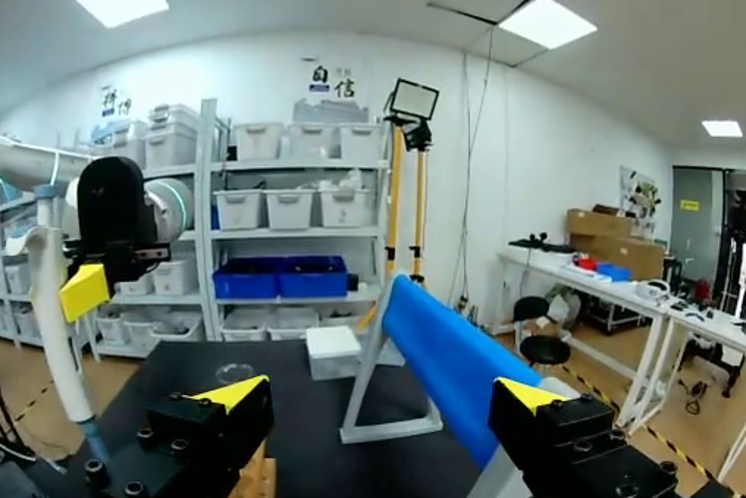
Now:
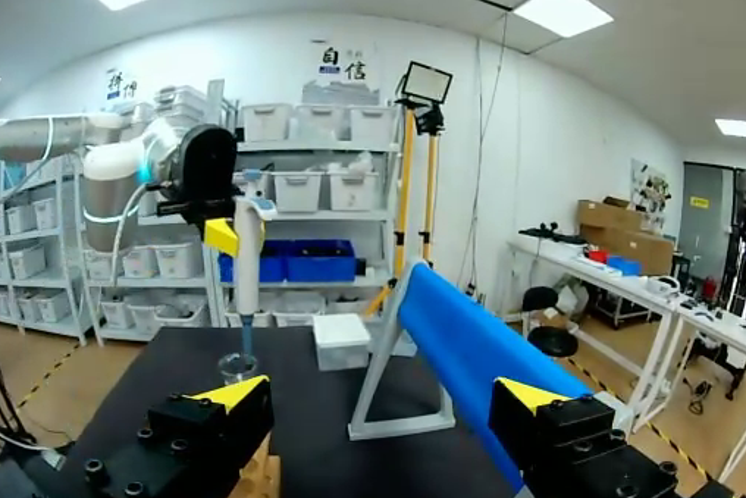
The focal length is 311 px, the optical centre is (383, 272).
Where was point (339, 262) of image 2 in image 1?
[332, 277]
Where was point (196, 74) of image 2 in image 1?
[187, 93]
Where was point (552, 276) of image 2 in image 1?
[544, 286]
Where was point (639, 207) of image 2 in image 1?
[629, 214]
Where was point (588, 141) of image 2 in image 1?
[575, 151]
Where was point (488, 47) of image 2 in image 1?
[474, 61]
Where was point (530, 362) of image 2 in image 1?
[490, 355]
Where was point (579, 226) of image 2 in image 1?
[569, 236]
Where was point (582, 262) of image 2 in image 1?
[571, 270]
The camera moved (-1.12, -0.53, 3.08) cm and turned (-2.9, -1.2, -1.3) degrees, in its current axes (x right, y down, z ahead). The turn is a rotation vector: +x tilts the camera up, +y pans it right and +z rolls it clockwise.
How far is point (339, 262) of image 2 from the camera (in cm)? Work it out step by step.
Match in image 1: (332, 277)
Lens distortion: small
Corrected for the turn = (332, 277) rotated by (2.9, 1.2, 1.3) degrees = (339, 260)
Shift in y = 260 − 262 = -2 px, too small to triangulate
Depth ≈ 183.1 cm
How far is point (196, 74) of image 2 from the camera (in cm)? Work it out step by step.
Match in image 1: (187, 93)
Lens distortion: too large to triangulate
Depth ≈ 176.1 cm
